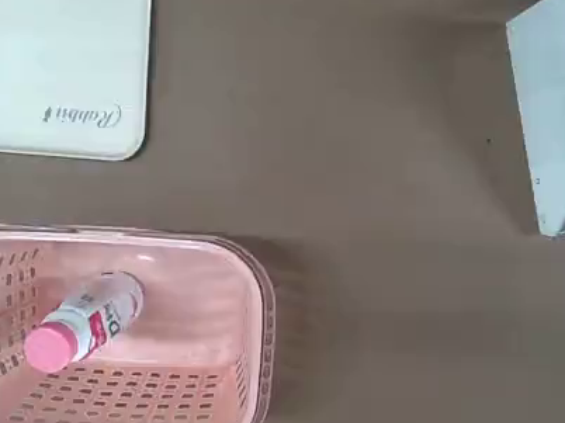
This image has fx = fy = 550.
Operator: Which of the two, the pale pink perforated basket located at [182, 382] or the bottle located at [107, 305], is further from the camera?
Robot: The pale pink perforated basket.
Operator: Set the gripper width for the pink cap located at [51, 346]: how wide is it?
Robot: 4.2 centimeters.
